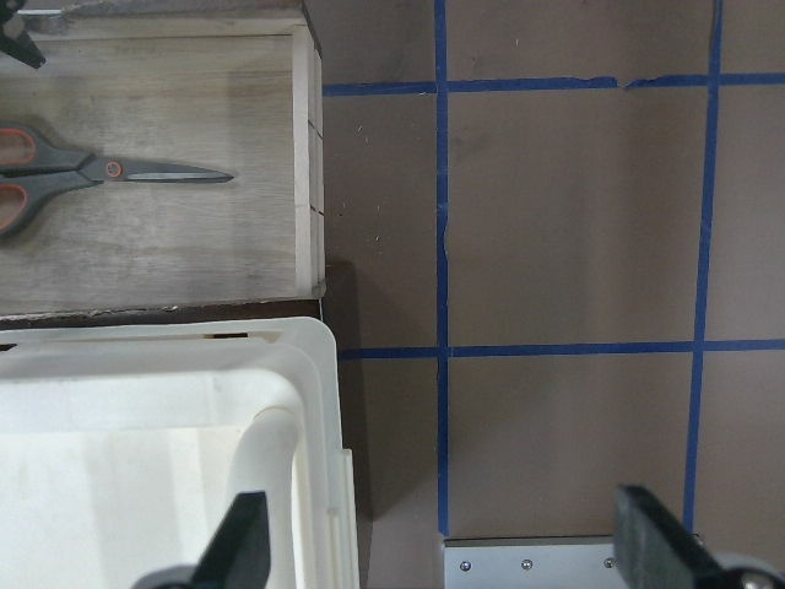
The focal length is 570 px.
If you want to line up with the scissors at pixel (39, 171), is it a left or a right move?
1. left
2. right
1

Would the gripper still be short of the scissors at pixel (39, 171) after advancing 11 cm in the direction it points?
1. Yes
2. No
1

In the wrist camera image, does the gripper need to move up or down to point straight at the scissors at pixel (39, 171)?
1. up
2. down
1

